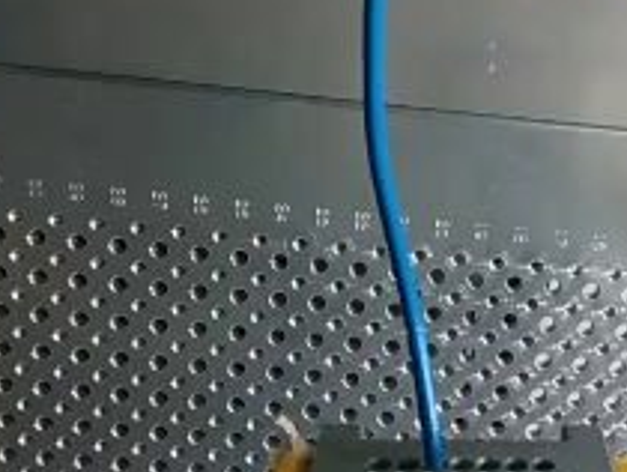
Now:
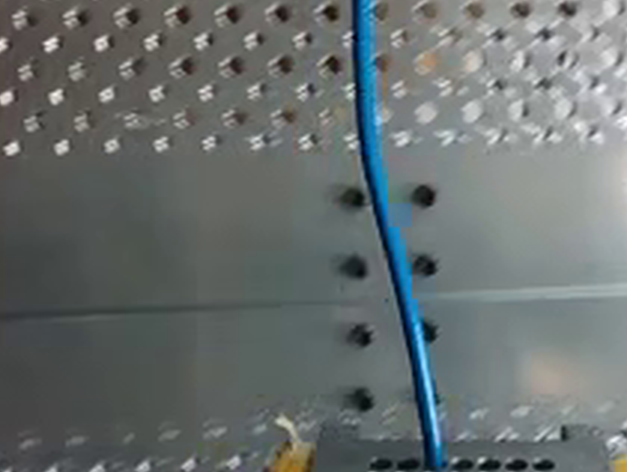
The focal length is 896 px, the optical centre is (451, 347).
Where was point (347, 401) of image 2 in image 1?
out of view
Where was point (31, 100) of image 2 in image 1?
out of view
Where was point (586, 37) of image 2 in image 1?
out of view
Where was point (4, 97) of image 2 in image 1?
out of view
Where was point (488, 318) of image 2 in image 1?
out of view
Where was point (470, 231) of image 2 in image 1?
out of view
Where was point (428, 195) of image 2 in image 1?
out of view
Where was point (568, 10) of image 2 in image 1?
out of view
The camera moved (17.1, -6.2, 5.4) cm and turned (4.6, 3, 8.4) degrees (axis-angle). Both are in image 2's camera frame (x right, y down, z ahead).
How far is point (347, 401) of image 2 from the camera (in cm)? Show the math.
Match in image 1: out of view, so can't triangulate
Depth by eye ~ 40.8 cm
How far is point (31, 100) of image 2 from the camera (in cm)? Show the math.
Match in image 1: out of view, so can't triangulate
Depth by eye ~ 36.7 cm
